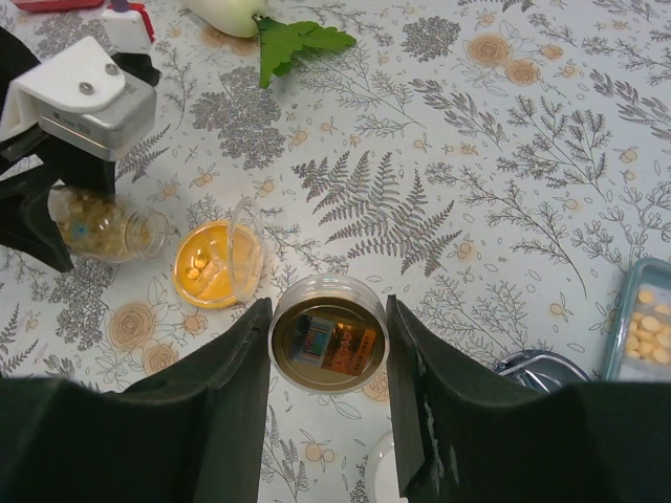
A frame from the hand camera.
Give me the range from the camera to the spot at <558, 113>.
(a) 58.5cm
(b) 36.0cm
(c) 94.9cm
(b)
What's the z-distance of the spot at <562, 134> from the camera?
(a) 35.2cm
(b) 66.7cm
(a)
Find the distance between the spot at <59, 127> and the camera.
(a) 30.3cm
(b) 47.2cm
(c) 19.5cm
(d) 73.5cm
(c)
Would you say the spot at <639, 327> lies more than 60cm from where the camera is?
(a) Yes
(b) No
(b)
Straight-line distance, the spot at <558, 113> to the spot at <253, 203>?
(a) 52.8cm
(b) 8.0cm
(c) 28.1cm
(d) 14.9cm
(c)
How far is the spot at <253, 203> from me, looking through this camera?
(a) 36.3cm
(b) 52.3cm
(a)
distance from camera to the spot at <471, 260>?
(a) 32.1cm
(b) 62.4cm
(a)
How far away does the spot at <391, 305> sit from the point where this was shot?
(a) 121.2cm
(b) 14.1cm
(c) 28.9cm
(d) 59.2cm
(b)
